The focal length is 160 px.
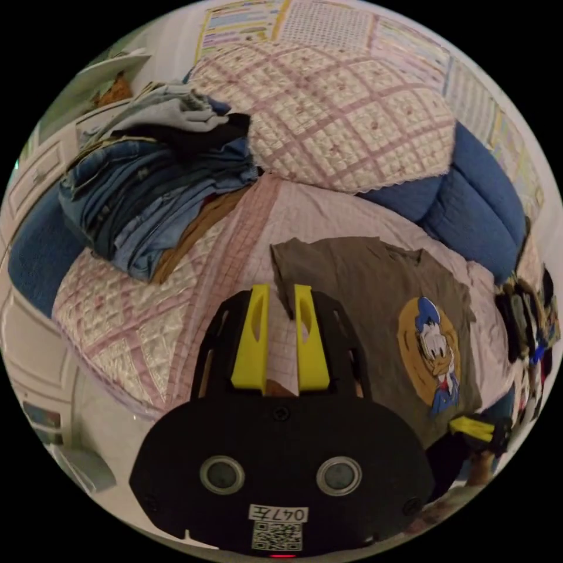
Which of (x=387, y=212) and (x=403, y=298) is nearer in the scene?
(x=403, y=298)

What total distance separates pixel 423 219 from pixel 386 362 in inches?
44.34

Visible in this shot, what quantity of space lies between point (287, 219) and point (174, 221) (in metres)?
0.435

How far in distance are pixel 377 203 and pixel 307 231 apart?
23.57 inches

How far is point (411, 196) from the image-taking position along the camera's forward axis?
749 mm

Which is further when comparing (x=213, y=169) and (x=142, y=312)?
(x=213, y=169)

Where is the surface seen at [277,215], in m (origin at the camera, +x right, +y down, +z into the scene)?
(-0.032, -0.298, 0.656)

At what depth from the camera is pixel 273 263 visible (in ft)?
1.713

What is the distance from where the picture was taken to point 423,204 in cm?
78.9

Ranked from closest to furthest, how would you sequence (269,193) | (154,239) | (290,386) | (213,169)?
(290,386), (154,239), (213,169), (269,193)

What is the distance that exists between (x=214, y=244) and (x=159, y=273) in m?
0.219

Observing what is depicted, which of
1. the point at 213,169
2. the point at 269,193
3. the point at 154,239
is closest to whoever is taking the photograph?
the point at 154,239

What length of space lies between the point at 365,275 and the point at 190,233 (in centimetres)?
66.7

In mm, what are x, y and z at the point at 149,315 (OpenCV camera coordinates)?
(-396, 86, 382)

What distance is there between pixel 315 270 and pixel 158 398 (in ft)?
1.951

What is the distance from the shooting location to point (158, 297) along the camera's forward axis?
1.376 feet

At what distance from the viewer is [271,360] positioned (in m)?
0.372

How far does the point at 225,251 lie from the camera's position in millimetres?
515

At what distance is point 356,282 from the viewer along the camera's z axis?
1.710 ft

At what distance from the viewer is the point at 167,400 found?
28.5 centimetres

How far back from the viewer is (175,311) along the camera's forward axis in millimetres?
402

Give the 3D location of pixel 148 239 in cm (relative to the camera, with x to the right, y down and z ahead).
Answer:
(-43.2, -14.7, 40.1)

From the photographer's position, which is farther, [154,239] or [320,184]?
[320,184]
